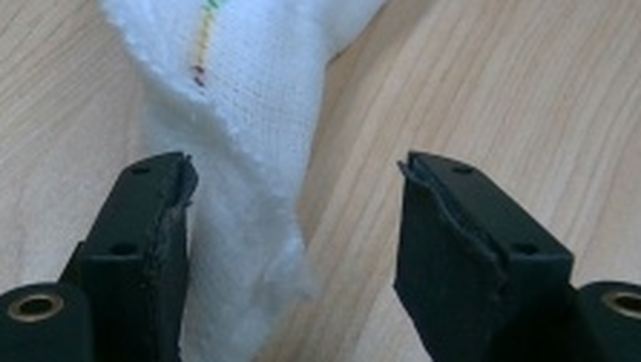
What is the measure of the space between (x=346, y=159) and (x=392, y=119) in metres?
0.02

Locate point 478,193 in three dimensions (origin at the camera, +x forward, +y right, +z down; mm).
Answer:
(94, 23, 2)

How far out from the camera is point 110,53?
0.17 metres

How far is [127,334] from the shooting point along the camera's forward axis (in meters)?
0.07

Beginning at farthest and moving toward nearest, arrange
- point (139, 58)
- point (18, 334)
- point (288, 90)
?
point (288, 90)
point (139, 58)
point (18, 334)

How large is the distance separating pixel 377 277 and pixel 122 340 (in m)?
0.08

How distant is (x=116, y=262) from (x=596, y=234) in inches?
4.89

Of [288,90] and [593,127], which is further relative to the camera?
[593,127]

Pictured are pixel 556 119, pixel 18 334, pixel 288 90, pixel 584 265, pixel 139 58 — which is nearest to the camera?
pixel 18 334

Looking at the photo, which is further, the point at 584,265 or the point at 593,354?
the point at 584,265

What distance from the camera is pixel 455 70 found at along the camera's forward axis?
0.581 feet

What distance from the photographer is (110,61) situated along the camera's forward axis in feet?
0.54

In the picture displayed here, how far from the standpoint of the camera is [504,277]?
0.08m

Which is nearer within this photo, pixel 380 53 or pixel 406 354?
pixel 406 354

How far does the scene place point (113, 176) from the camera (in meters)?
0.15

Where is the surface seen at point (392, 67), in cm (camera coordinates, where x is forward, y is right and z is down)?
(17.5, 1.9, -3.1)

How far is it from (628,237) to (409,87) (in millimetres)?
65

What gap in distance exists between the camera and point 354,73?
172 millimetres

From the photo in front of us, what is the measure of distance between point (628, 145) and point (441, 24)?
5.9 centimetres

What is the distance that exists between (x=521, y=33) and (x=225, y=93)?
110mm

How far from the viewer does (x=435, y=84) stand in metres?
0.17

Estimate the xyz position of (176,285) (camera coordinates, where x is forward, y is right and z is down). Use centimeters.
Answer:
(8.9, -2.1, 1.5)

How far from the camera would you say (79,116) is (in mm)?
154
